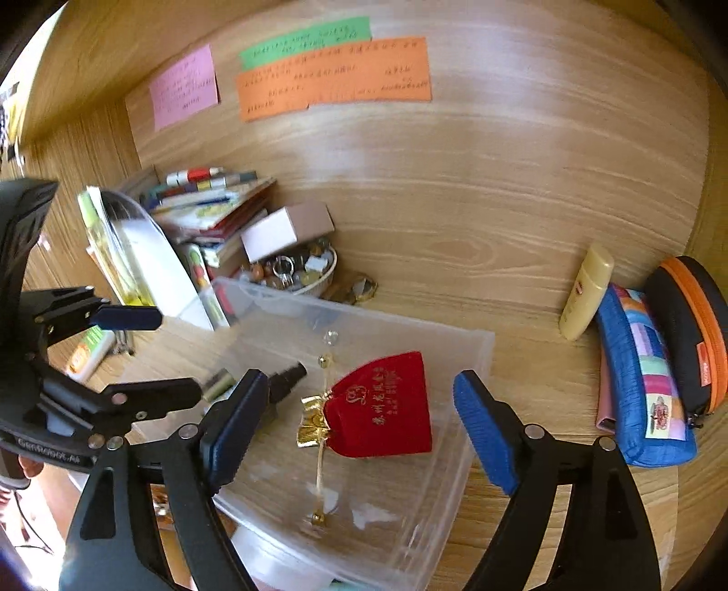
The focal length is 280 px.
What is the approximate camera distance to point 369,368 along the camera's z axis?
0.191 metres

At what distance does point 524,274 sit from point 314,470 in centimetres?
27.6

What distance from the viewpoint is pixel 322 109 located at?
0.741 ft

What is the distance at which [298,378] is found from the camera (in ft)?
0.726

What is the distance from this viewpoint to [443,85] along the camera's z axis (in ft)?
0.582

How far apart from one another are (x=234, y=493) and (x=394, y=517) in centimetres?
12.3

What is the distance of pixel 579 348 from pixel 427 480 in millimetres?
210

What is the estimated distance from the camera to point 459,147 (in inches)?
8.34

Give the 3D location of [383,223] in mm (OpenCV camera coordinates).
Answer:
(25, -83, 289)

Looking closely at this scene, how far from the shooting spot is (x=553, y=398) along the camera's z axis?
7.74 inches

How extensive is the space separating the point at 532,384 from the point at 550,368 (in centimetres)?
3.0

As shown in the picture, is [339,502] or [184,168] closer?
[339,502]

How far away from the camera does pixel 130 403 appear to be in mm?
88

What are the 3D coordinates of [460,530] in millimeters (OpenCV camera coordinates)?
(69, 156, 135)

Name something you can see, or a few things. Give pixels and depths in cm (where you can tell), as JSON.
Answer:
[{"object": "blue patchwork pouch", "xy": [646, 382]}, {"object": "yellow tube", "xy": [587, 291], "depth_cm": 19.9}, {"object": "red pouch", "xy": [387, 405], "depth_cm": 16.3}, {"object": "bottle", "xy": [282, 384], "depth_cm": 20.9}, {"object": "black-and-orange case", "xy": [692, 337]}]

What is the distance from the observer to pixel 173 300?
1.013 feet

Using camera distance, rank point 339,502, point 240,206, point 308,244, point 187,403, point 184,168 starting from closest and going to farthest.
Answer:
1. point 187,403
2. point 339,502
3. point 240,206
4. point 308,244
5. point 184,168

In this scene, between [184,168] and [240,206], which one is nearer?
[240,206]
